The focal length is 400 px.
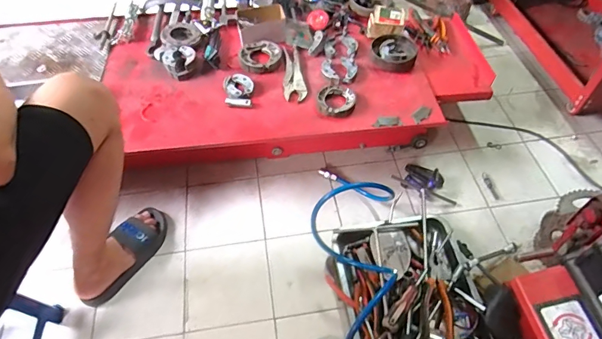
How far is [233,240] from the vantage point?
1.044 meters

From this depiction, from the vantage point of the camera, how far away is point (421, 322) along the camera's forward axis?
834 mm

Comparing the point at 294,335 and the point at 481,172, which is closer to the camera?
the point at 294,335

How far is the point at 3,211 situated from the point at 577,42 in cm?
175.0

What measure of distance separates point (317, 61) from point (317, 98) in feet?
0.557

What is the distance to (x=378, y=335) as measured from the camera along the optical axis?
842 mm

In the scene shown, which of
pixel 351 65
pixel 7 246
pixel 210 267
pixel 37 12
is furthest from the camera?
pixel 37 12

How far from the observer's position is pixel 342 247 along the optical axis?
3.297 feet

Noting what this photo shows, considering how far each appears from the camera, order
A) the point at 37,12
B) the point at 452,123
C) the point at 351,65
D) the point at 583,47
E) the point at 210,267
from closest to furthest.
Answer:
the point at 210,267, the point at 351,65, the point at 452,123, the point at 583,47, the point at 37,12

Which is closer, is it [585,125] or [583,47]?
[585,125]

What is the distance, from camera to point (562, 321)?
660 millimetres

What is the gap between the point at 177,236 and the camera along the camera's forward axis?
1051mm

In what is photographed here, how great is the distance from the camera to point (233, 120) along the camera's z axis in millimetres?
1063

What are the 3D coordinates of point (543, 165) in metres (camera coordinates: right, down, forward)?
(0.714, -0.013, 1.194)

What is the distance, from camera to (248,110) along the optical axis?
1070 millimetres

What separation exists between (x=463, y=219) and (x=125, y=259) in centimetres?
85.7

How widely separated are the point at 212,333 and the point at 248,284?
0.431ft

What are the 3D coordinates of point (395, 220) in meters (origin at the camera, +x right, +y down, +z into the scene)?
(0.238, 0.128, 1.020)

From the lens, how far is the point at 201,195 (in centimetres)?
113.6

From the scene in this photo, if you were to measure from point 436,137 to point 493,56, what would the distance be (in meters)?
0.487

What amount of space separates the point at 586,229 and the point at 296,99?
2.362 feet

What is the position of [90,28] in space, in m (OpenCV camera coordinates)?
(-0.688, -0.458, 1.321)
